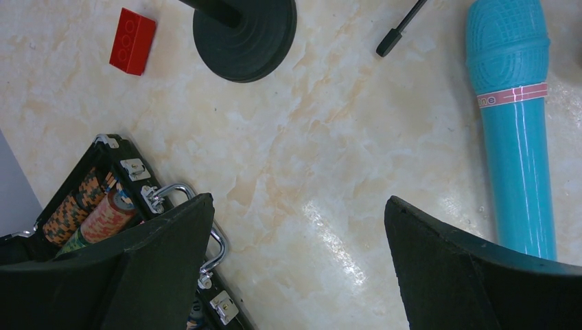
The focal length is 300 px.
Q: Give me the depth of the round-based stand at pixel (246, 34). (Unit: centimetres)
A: About 27.4 centimetres
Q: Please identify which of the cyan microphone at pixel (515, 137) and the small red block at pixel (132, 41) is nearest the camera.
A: The cyan microphone
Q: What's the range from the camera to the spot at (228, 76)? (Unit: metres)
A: About 0.290 metres
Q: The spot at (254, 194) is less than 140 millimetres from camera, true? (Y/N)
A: N
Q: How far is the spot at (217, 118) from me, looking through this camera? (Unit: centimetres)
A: About 31.6 centimetres
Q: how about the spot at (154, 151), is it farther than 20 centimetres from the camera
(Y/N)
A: Y
